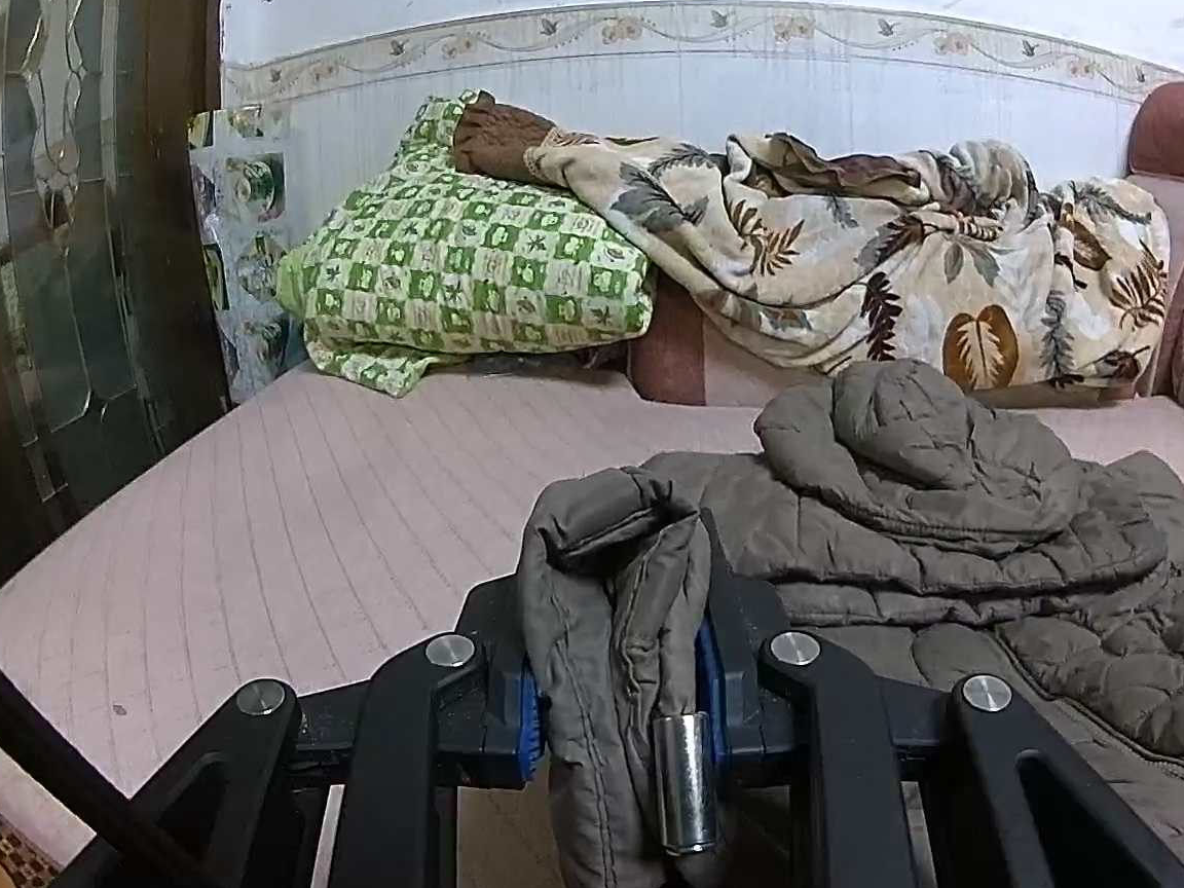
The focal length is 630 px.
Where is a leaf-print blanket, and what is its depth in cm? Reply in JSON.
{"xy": [885, 253], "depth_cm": 79.5}
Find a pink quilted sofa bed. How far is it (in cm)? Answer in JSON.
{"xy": [299, 520], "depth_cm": 51.3}
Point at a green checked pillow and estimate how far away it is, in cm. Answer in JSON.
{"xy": [464, 273], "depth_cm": 76.6}
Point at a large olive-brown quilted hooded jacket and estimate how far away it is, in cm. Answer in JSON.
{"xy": [1090, 602], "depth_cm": 27.3}
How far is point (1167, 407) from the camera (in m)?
0.71
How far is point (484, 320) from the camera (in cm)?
77.6
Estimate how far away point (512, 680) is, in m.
0.07
